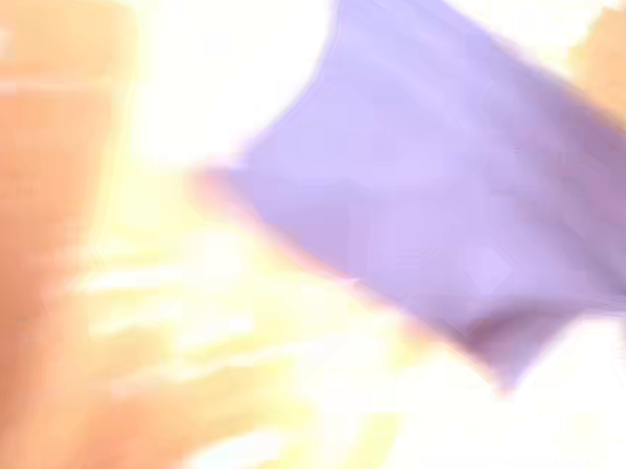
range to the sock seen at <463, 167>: 15 cm
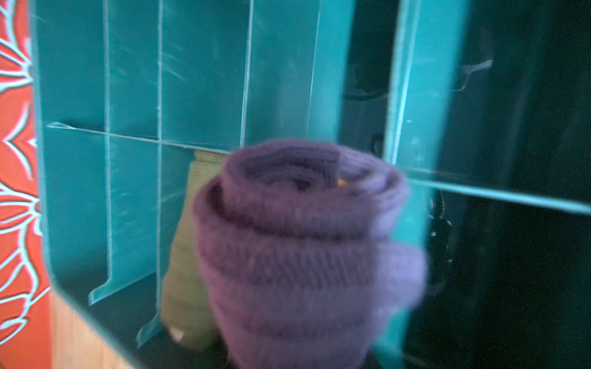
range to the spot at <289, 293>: 6 cm
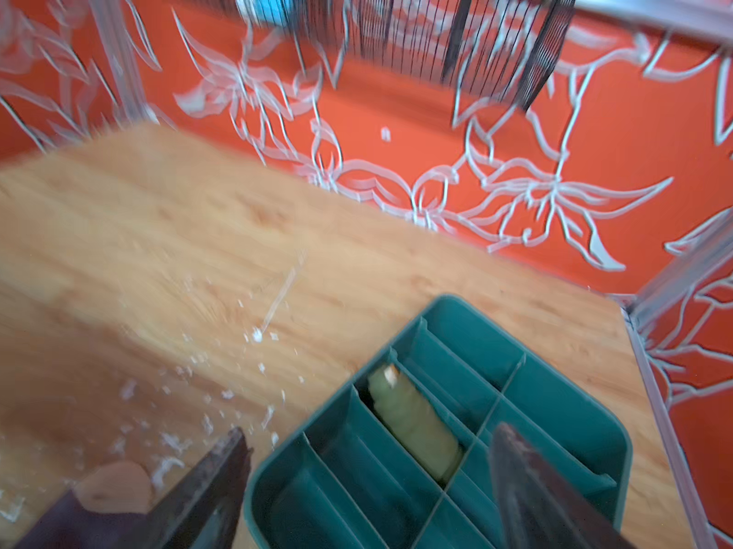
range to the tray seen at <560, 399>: 35 cm
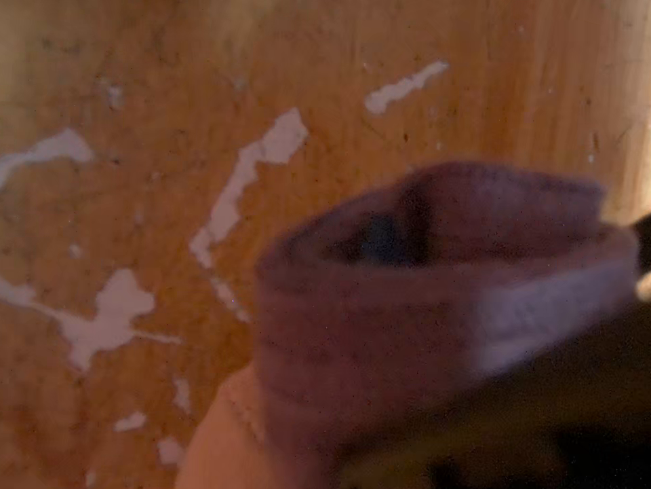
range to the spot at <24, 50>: 8 cm
